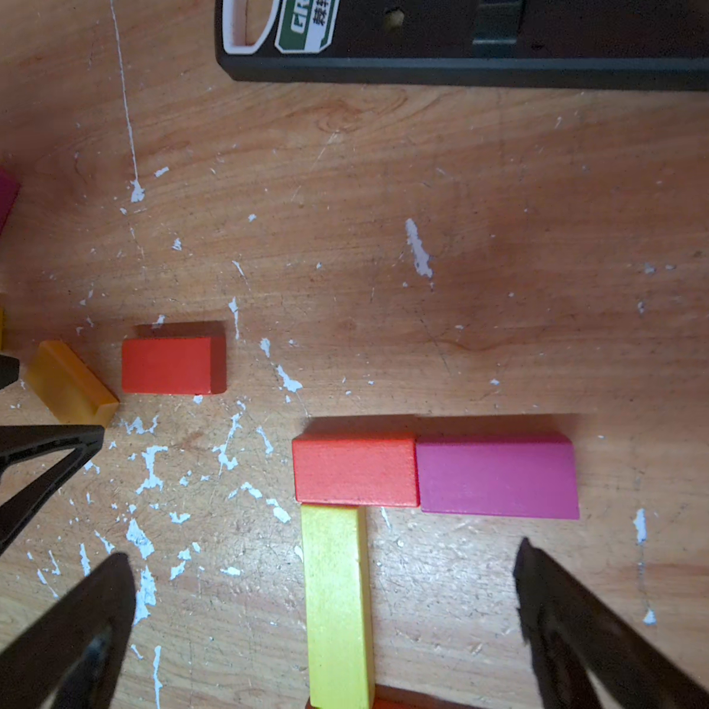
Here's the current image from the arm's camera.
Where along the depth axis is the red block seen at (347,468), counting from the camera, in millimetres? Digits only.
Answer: 185
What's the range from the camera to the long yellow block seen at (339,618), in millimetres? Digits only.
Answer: 186
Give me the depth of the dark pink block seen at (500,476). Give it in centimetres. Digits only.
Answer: 16.3
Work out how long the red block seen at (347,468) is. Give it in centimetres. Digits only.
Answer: 5.8
